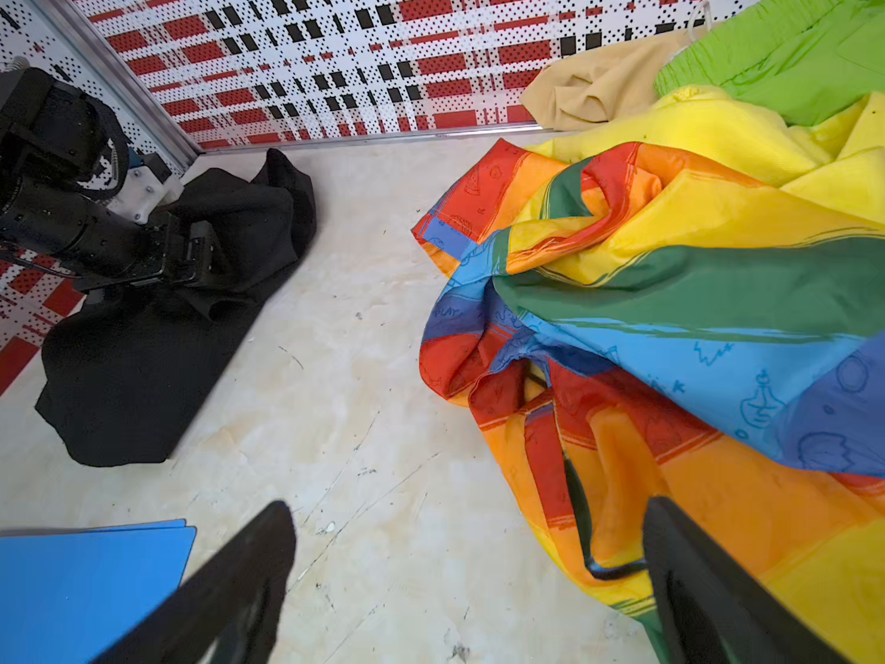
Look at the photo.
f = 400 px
<question>Along the direction of approach, how far does the rainbow cloth at pixel <698, 333> lie ahead of the tips in centimeters?</question>
<answer>9.2 centimetres</answer>
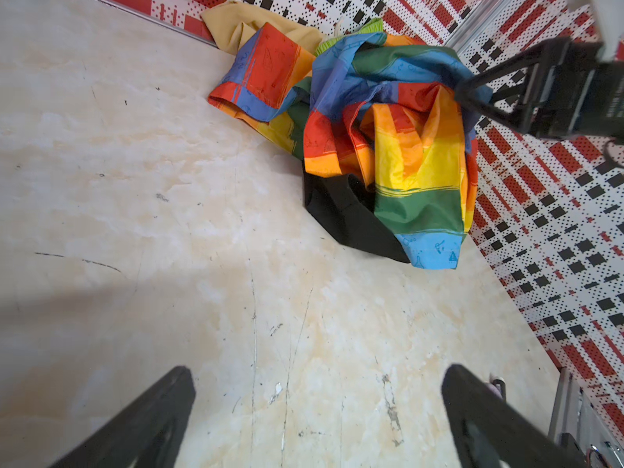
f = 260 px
<question>Along the direction of approach, how far does the rainbow-striped cloth at pixel <360, 109> lie ahead of the tips in centimeters?</question>
<answer>26.5 centimetres</answer>
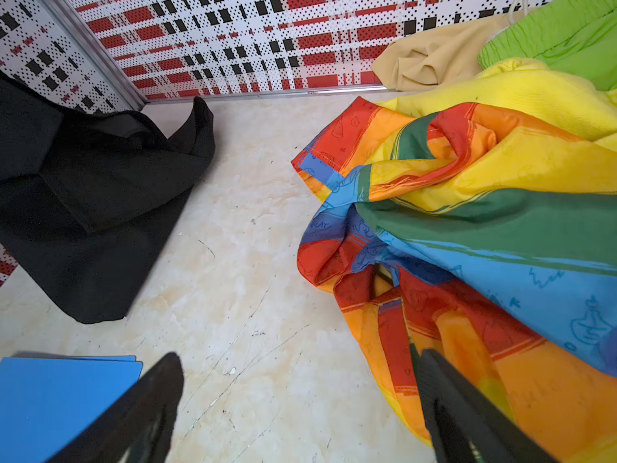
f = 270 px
<question>Along the direction of approach, how far does the black cloth at pixel <75, 184> lie ahead of the tips in centimeters?</question>
<answer>28.5 centimetres</answer>
